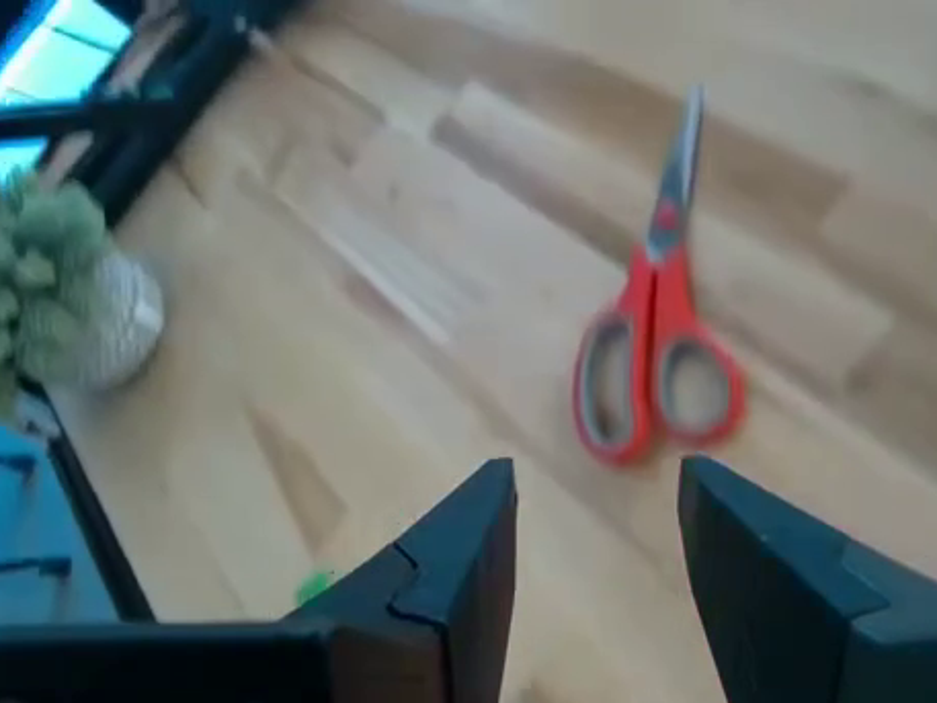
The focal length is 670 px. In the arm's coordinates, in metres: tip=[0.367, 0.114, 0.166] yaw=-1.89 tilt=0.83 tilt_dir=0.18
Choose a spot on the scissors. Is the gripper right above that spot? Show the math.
Scissors: pixel (655, 351)
Going straight down, the gripper lands at: (779, 556)
Gap right in the picture ~ -0.042 m
Gap up in the picture ~ 0.088 m
Picture right, in the arm's axes = (cos(yaw), sin(yaw)) = (cos(-1.89), sin(-1.89)) = (-0.314, -0.949)
Picture up, in the arm's axes = (-sin(yaw), cos(yaw)) = (0.949, -0.314)
Move = gap right * picture right + gap up * picture up = -0.042 * (-0.314, -0.949) + 0.088 * (0.949, -0.314) = (0.097, 0.012) m
Target = tip + move = (0.367, 0.114) + (0.097, 0.012) = (0.464, 0.126) m
Length of the move = sqrt(0.097**2 + 0.012**2) = 0.098 m
Lined up (within 0.02 m)? 0.098 >= 0.02, so no
